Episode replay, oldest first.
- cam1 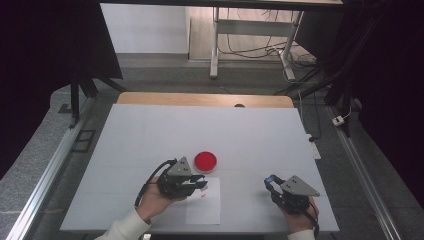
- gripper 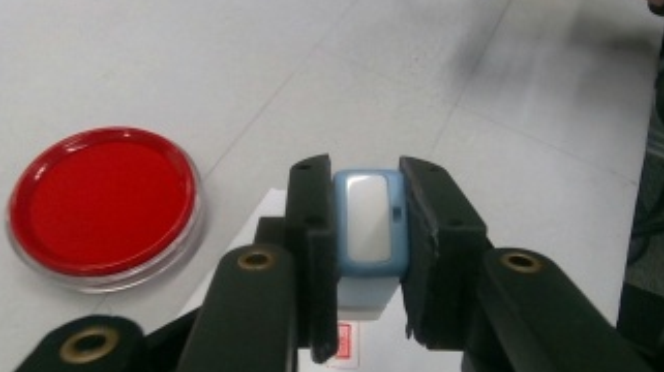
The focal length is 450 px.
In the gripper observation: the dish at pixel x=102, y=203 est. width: 0.073 m
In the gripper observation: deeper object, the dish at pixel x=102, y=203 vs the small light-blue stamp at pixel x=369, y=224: the dish
